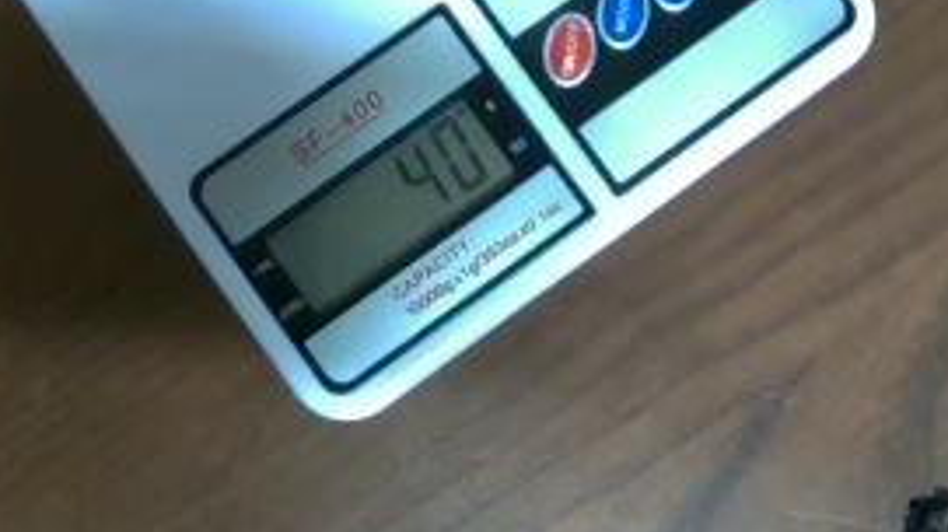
<question>From what you can see, is the display narrow enough to fit between fingers opened to 8.7 mm? True or false?</question>
<answer>false</answer>
<question>Tell me whether the display needs to go down or up in the image to reach the scale @ (432, 33).</question>
<answer>up</answer>
